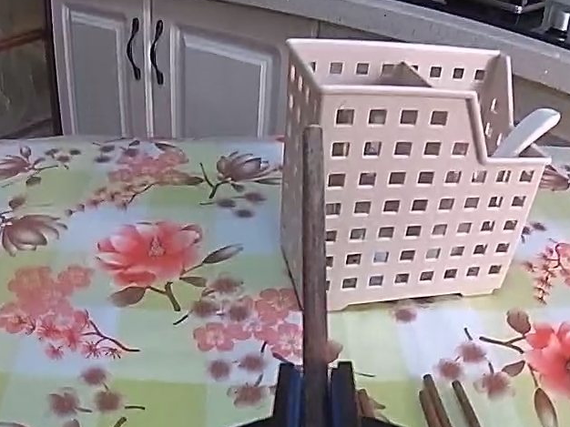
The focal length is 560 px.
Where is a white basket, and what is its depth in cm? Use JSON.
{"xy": [422, 214], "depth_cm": 31.9}
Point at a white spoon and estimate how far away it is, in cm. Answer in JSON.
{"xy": [538, 119], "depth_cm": 32.8}
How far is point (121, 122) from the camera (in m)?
1.186
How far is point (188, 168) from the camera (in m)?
0.481
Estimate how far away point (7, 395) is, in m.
0.268
